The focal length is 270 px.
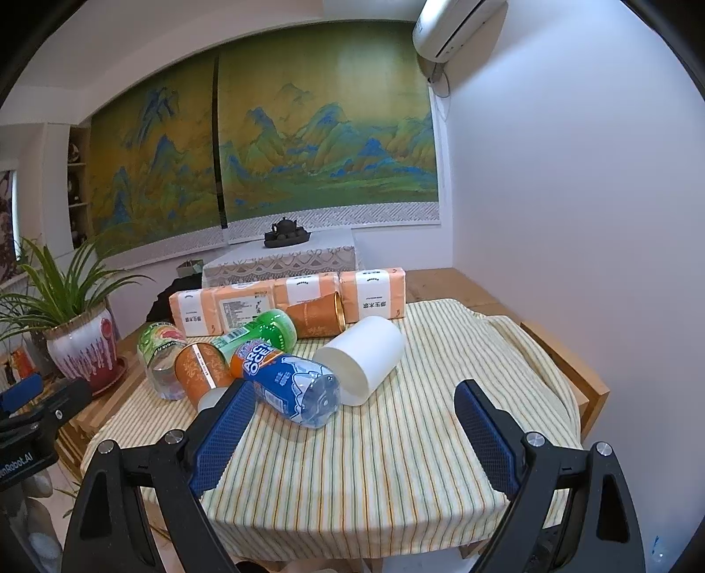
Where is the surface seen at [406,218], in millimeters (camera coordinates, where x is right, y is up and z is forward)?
(353, 585, 1734)

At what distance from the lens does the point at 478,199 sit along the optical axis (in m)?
1.328

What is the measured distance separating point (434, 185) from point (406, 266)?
60.0 cm

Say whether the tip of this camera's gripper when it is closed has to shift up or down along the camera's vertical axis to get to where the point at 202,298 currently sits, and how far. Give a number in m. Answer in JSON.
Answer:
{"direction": "up", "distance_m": 0.050}

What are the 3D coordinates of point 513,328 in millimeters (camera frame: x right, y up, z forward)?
(275, -38, 412)

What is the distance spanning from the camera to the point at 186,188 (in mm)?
1542

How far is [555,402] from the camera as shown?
0.242m

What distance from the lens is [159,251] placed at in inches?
66.45

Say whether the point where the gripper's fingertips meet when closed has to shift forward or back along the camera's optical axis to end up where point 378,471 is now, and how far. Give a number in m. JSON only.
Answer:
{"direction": "forward", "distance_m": 0.074}

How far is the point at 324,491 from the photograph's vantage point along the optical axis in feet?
0.613

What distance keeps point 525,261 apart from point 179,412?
1255mm

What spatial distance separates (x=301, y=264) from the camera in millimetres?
1111

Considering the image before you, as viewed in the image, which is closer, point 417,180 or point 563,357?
point 563,357

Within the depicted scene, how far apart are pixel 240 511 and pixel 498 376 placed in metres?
0.314

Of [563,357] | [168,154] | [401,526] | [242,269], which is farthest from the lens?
[168,154]

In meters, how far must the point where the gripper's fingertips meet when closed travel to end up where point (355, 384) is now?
0.142

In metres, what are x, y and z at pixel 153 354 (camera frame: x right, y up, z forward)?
(-0.246, -0.059, 0.265)

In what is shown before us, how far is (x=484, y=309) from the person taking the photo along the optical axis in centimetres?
121.0

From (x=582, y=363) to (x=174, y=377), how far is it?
0.593 m

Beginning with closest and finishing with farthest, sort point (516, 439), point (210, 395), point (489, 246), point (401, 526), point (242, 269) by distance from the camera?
point (516, 439) → point (401, 526) → point (210, 395) → point (242, 269) → point (489, 246)

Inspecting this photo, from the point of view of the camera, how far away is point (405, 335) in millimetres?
431

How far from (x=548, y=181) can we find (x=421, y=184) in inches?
39.80

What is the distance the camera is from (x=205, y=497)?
0.169m

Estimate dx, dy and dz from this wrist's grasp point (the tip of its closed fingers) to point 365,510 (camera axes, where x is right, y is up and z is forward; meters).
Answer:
(0.008, -0.122, 0.039)

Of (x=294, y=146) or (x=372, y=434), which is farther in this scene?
(x=294, y=146)

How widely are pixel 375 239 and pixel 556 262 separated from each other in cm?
118.9

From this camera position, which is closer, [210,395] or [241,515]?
[241,515]
